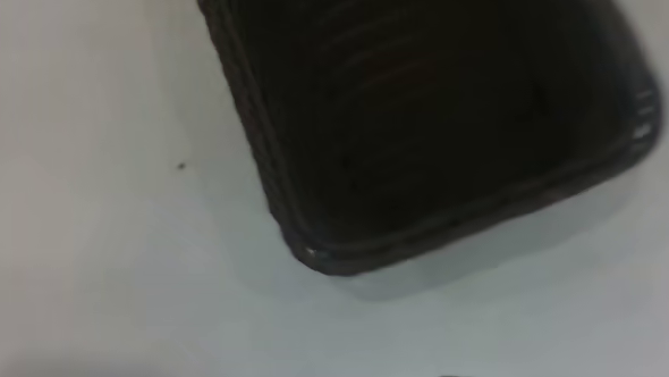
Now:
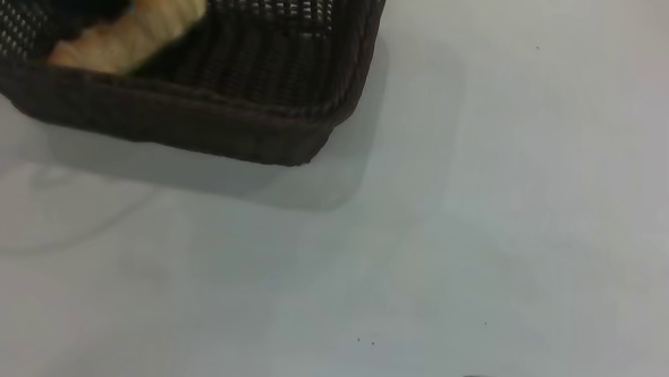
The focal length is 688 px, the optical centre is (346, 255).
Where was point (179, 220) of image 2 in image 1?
[210, 284]
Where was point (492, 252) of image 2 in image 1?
[572, 249]
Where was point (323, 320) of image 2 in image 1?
[391, 375]
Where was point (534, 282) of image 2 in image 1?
[629, 278]
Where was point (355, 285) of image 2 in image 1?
[418, 325]
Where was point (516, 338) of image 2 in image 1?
[617, 356]
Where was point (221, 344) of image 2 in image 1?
out of view
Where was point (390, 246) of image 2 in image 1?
[449, 267]
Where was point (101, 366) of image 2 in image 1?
out of view
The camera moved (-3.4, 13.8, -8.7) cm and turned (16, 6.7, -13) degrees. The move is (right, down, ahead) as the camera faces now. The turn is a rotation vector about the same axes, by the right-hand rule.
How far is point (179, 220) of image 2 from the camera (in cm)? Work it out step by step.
Match in image 1: (210, 284)
Lens distortion: small
With the camera's turn undone = (210, 284) rotated by (-16, -6.7, 13) degrees = (89, 442)
Parallax in y = 442 - 220 = 222 px
Pixels from centre = 442 - 255 = 187 px
Depth = (focal length × move down - pixels from centre × move ahead) / parallax = (688 × 13.8 - 187 × (-8.7)) / 222 = (9494.4 - (-1626.9)) / 222 = 11121.3 / 222 = 50.1 cm
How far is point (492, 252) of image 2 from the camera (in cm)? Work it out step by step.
Match in image 1: (572, 249)
Lens distortion: small
With the camera's turn undone = (572, 249) rotated by (-16, -6.7, 13) degrees = (468, 485)
Parallax in y = 485 - 252 = 233 px
Pixels from centre = 485 - 255 = 230 px
Depth = (focal length × move down - pixels from centre × move ahead) / parallax = (688 × 13.8 - 230 × (-8.7)) / 233 = (9494.4 - (-2001)) / 233 = 11495.4 / 233 = 49.3 cm
